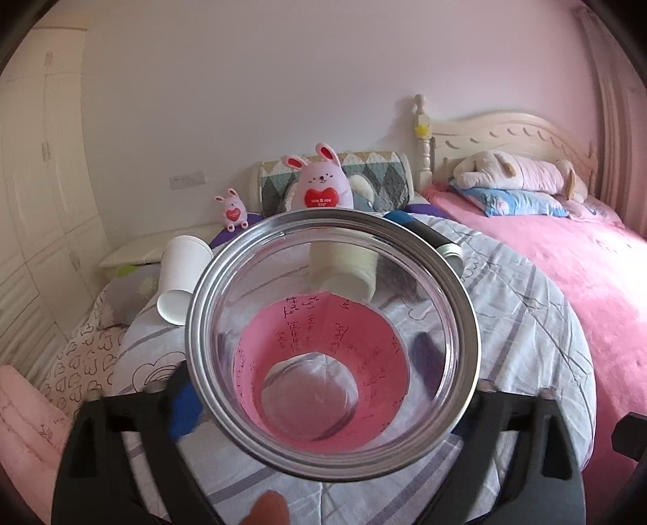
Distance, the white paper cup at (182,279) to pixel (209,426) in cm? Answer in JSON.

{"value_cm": 15.2}

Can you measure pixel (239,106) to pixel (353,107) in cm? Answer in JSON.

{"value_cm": 59.3}

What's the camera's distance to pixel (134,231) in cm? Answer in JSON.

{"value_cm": 145.7}

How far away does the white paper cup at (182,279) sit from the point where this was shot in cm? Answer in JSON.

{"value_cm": 23.2}

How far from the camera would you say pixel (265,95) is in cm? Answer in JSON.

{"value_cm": 104.6}

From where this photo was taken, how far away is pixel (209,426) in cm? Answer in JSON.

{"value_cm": 13.7}

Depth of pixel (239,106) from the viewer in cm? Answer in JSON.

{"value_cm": 107.6}

